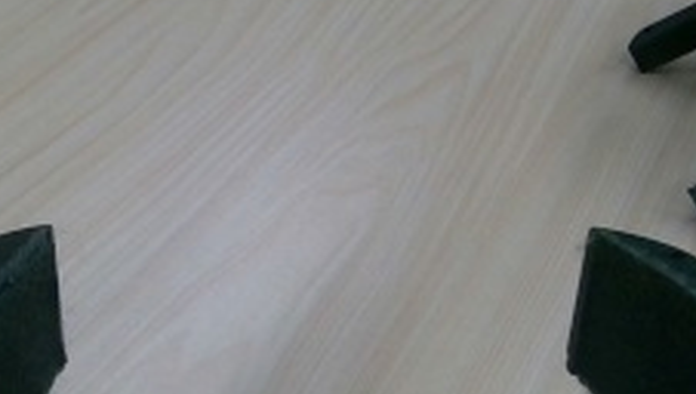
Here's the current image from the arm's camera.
distance from camera to the spot at <605, 121>? Use a full sentence.
Answer: From where the picture was taken, the spot at <605, 121> is about 14.2 inches away.
So is the spot at <340, 140> further from the camera than 30 inches, would you say? Return a boolean.
Answer: False
Let me know the depth of the spot at <324, 204>. Use a full sentence.
Answer: Judging by eye, the spot at <324, 204> is 11.7 inches from the camera.
Camera-to-spot at <380, 272> range? Use a full sentence.
Answer: The camera sees the spot at <380, 272> at a depth of 11.1 inches.
Give me the depth of the spot at <232, 247>. Use a full sentence.
Answer: Along the camera's viewing axis, the spot at <232, 247> is 10.9 inches out.
Which is nearest the camera out of the spot at <192, 303> and the spot at <395, 136>? Use a full sentence.
Answer: Of the spot at <192, 303> and the spot at <395, 136>, the shallower in depth is the spot at <192, 303>.
